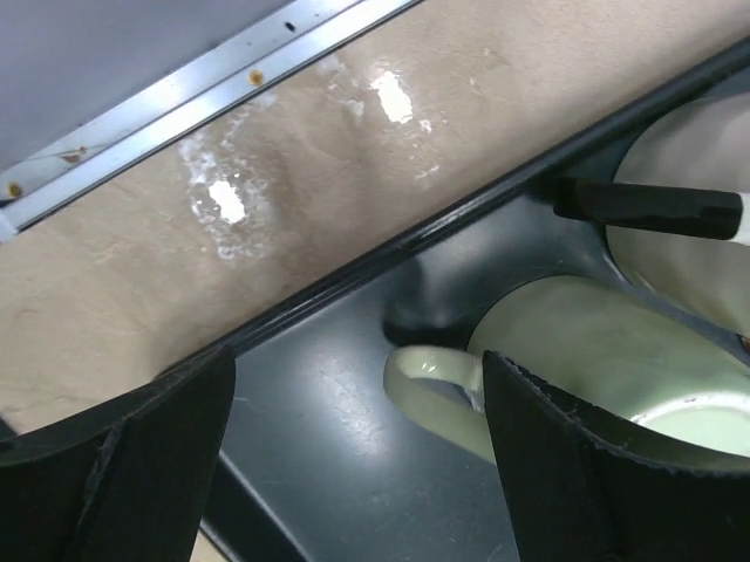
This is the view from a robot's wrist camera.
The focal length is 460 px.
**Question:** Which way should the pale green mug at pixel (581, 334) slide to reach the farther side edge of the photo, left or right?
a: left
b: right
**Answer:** a

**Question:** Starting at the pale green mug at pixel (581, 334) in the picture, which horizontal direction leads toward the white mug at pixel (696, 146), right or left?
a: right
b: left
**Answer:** a

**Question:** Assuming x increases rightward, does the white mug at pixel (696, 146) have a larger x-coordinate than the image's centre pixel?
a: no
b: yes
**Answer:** b

